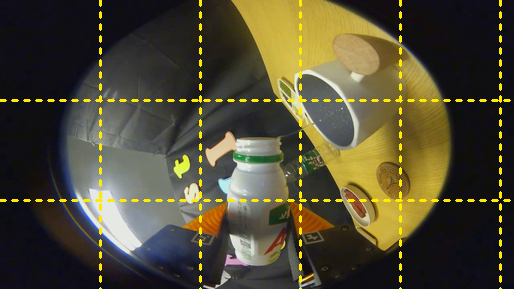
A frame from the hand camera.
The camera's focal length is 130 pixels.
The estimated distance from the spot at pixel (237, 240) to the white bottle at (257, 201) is 0.07 meters.
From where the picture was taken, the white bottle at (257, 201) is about 0.09 meters away.
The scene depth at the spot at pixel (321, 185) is 0.64 meters.
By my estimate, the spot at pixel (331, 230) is 0.06 meters from the camera.
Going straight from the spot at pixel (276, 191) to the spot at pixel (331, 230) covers 0.06 meters.
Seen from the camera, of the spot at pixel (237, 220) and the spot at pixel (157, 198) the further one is the spot at pixel (157, 198).
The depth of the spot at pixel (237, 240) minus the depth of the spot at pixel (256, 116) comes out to -0.76 meters.
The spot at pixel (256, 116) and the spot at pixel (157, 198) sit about 1.31 meters from each other.
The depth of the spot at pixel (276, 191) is 0.10 meters.
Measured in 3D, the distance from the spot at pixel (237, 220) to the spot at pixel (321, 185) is 0.66 meters.
